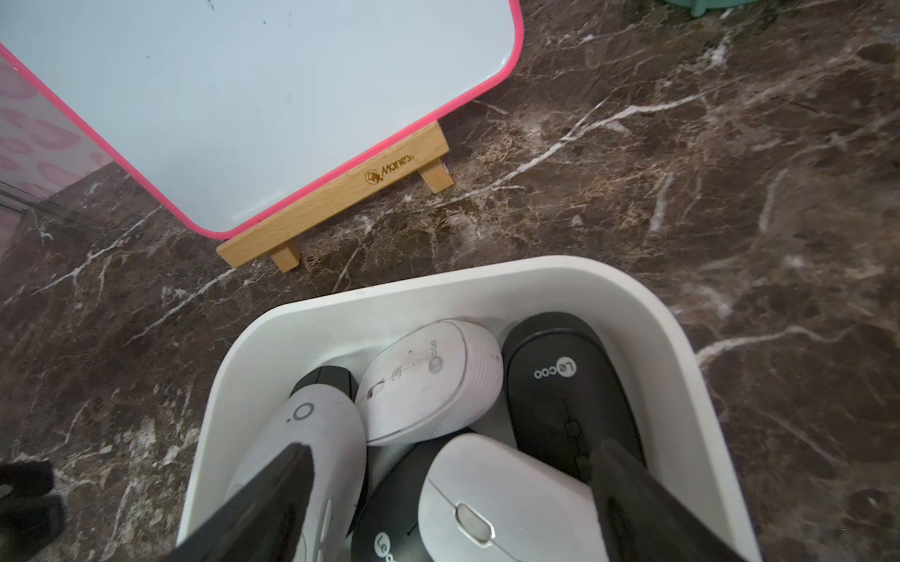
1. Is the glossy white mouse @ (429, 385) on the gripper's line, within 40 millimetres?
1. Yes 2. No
1.
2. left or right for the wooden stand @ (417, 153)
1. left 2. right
1.
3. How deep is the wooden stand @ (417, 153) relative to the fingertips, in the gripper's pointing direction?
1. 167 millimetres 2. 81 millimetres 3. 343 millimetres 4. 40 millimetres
1.
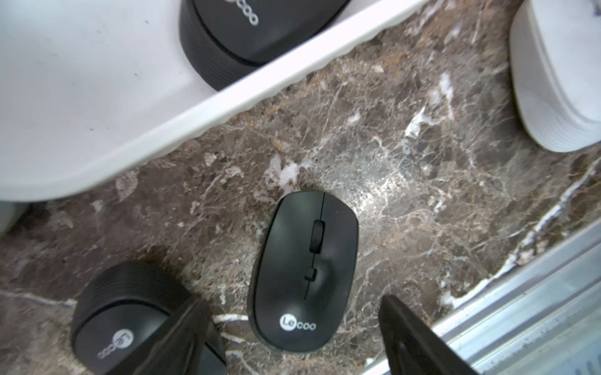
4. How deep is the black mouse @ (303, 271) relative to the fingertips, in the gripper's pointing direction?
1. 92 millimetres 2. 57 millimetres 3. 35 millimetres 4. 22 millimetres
4.
